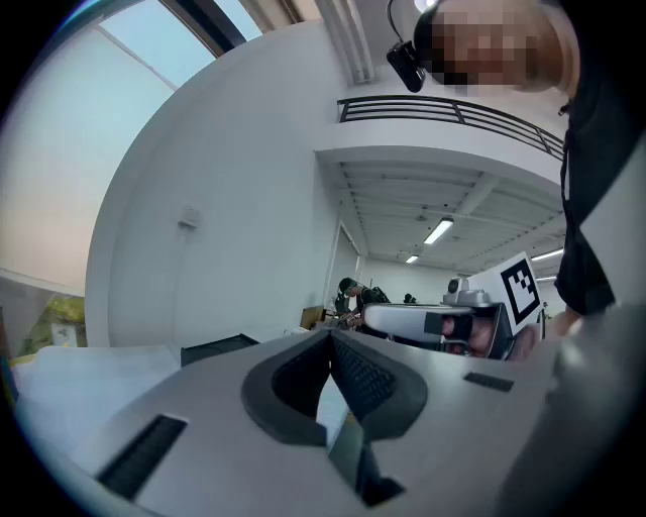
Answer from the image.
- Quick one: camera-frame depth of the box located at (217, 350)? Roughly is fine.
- 371 mm
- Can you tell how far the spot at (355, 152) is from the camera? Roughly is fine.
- 1418 mm
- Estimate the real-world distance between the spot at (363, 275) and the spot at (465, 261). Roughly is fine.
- 3434 mm
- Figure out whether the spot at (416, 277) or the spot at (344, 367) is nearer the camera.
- The spot at (344, 367)
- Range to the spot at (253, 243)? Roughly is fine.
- 952 mm
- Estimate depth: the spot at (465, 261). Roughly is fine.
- 3818 mm
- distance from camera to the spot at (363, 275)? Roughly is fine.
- 5223 mm
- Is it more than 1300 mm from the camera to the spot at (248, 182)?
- No
